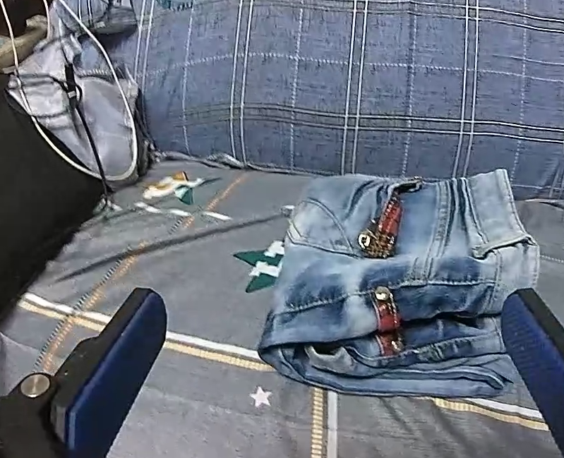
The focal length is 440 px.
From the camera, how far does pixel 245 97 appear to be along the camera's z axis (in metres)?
0.563

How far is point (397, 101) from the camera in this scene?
531 millimetres

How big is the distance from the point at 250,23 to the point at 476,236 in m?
0.400

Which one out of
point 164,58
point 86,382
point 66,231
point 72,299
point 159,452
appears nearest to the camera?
point 86,382

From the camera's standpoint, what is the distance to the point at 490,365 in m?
0.289

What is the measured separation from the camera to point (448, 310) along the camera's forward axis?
277 millimetres

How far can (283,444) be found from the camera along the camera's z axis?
0.920 feet

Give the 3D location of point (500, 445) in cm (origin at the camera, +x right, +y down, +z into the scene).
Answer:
(15.1, 16.5, 26.1)

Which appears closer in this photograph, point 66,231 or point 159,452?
point 159,452

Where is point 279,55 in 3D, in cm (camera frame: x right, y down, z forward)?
(-0.6, -22.6, 54.0)

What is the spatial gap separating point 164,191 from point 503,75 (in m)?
0.471

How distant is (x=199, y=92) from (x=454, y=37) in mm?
354

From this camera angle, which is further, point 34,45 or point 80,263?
point 34,45

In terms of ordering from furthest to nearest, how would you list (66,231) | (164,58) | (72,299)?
(164,58), (66,231), (72,299)

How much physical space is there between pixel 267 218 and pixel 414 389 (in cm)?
25.6

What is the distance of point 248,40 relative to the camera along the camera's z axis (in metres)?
0.540

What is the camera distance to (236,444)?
281mm

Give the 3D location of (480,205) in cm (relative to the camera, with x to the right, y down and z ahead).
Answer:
(17.8, -1.8, 36.4)

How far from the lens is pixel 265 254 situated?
1.446ft

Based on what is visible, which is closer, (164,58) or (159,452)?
(159,452)

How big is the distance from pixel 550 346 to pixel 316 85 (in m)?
0.510

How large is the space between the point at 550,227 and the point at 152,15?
0.616 m

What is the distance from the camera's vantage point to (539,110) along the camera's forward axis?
1.634ft
